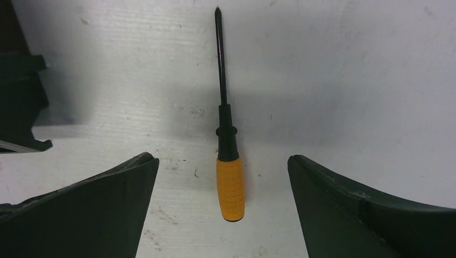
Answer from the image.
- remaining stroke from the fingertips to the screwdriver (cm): 0.8
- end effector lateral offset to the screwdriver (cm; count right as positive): +0.6
